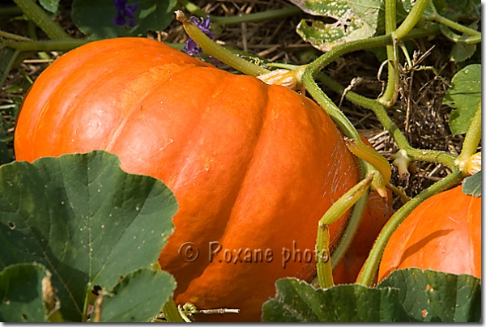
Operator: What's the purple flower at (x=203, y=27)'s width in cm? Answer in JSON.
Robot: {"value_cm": 2.8}
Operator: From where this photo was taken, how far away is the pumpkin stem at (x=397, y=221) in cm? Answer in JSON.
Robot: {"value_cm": 97.4}
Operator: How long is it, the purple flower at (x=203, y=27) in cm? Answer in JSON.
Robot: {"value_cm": 5.1}
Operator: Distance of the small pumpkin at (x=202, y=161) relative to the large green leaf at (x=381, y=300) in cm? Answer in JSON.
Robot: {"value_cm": 21.8}
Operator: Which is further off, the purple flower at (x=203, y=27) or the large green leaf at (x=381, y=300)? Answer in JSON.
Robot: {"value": "purple flower"}
